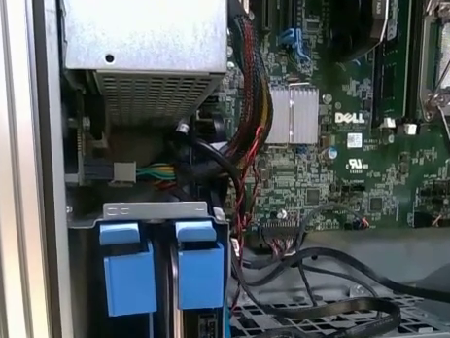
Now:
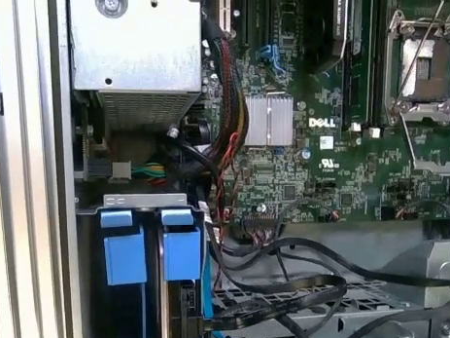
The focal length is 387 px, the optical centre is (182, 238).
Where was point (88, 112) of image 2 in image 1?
[85, 101]
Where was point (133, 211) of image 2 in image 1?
[140, 224]
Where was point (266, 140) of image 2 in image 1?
[288, 138]
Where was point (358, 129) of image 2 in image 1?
[392, 124]
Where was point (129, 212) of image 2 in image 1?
[136, 225]
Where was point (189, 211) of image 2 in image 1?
[209, 224]
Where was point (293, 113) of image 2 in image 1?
[318, 107]
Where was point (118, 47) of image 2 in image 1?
[121, 14]
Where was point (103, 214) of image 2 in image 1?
[103, 228]
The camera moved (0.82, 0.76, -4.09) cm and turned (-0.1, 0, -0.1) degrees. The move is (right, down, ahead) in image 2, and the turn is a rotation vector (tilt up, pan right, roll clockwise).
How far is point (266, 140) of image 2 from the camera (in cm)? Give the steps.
In image 1: (288, 138)
Lens distortion: small
Without the rotation = (288, 138) rotated by (0.1, 0, 0.1) degrees = (288, 137)
Disparity in x = 288 - 266 = 22 px
Pixels from centre = 288 - 182 = 106 px
Depth = (focal length * move right - pixels from centre * move ahead) / disparity = (387 * 0.82 - 106 * (-4.09)) / 22 = (317.34 - (-433.54)) / 22 = 750.88 / 22 = 34.1 cm
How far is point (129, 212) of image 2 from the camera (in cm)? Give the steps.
In image 1: (136, 225)
Lens distortion: small
Without the rotation = (136, 225) rotated by (0.1, 0, 0.1) degrees = (136, 224)
Disparity in y = 224 - 212 = 12 px
Pixels from centre = 224 - 238 = -14 px
Depth = (focal length * move down - pixels from centre * move ahead) / disparity = (387 * 0.76 - (-14) * (-4.09)) / 12 = (294.12 - 57.26) / 12 = 236.86 / 12 = 19.7 cm
